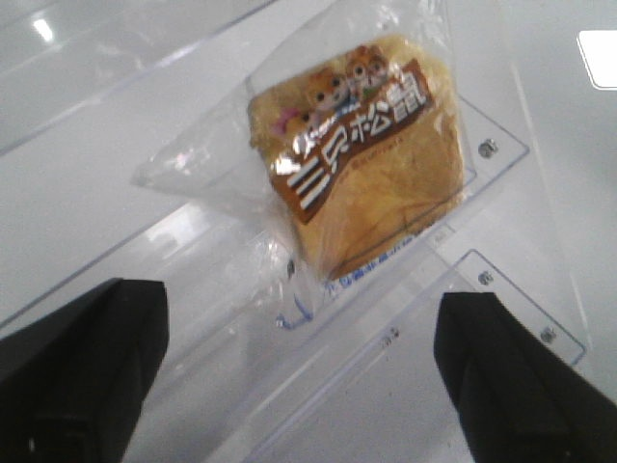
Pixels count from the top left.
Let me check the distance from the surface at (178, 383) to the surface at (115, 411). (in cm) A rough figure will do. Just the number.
22
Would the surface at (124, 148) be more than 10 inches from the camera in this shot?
Yes.
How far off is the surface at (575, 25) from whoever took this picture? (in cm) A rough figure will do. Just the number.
43
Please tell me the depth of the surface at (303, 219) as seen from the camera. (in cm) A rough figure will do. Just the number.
16
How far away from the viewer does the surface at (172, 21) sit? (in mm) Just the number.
456
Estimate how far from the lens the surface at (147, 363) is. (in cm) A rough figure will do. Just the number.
9
